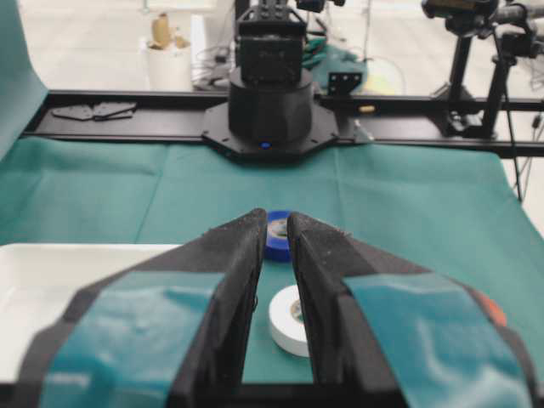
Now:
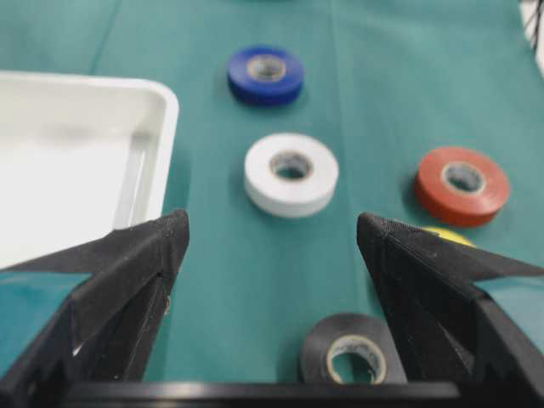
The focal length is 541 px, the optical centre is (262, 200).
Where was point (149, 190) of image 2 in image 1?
hidden
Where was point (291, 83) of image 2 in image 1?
hidden
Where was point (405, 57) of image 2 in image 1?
[404, 212]
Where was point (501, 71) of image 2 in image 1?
[491, 219]
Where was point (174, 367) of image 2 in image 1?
out of view
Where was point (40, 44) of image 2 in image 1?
[93, 219]
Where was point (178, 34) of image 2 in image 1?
[208, 204]
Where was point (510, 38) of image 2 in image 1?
[496, 191]
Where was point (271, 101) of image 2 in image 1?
[289, 256]
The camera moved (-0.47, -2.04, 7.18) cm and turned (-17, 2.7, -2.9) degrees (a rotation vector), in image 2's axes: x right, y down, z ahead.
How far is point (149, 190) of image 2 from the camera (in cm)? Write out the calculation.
Match in image 1: hidden, so can't triangulate
Estimated depth ~ 38.8 cm
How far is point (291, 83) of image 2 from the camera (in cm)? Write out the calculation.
Match in image 1: hidden, so can't triangulate
Estimated depth ~ 50.1 cm
